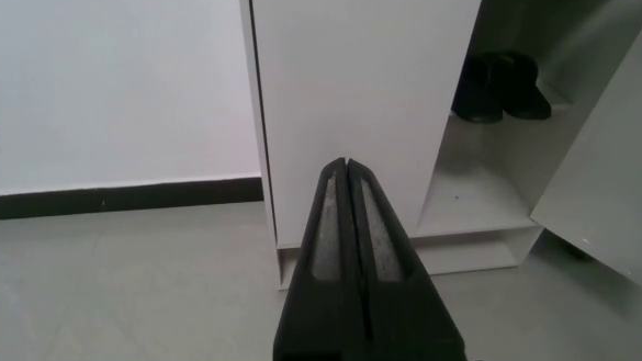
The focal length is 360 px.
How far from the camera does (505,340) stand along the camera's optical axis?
0.59 meters

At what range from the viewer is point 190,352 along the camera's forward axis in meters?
0.56

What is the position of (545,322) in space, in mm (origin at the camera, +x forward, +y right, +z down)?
(616, 388, 244)

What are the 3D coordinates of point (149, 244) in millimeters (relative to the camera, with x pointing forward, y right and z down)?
(712, -343, 127)

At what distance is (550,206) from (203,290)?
596 millimetres

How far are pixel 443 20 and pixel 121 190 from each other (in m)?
0.68

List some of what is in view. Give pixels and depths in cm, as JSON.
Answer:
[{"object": "pale floor", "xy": [132, 281], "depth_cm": 65.1}, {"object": "black slippers", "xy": [500, 86], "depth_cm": 52.6}]

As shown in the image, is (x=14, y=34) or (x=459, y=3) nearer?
(x=459, y=3)

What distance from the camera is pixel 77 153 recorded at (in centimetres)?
67.7

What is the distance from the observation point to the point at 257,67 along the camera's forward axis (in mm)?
352

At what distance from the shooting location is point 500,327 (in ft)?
1.99

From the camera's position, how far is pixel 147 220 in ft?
2.48

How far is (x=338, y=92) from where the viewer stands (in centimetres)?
38.4

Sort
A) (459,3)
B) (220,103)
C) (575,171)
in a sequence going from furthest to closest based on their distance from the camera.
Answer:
(220,103) → (575,171) → (459,3)

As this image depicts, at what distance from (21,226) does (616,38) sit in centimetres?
107.3

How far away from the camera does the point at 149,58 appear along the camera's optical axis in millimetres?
583

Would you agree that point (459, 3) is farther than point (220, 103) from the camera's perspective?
No

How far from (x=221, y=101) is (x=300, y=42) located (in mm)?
342
